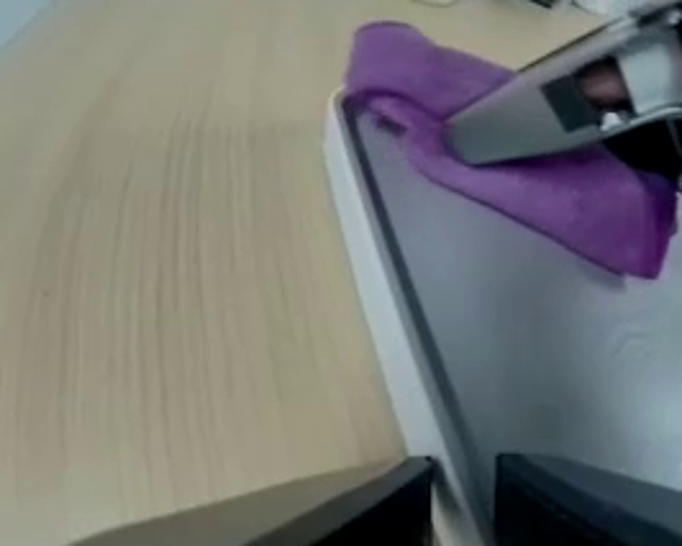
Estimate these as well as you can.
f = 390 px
### Report the depth value at the surface at column 660, row 34. Give it in mm.
77 mm

### From where the camera is, is the cloth @ column 549, row 180 the more distant one compared to the surface at column 411, row 142?
No

### Compute the depth of the surface at column 229, row 326 in camera coordinates. Give it in mm.
154 mm

### What's the distance between the cloth @ column 549, row 180 and the surface at column 411, row 142, in mm?
69 mm

### quick q: the surface at column 229, row 234 under 320 mm from the cam?
Yes

### What's the depth of the surface at column 144, row 408 in this frame, in mm?
133 mm

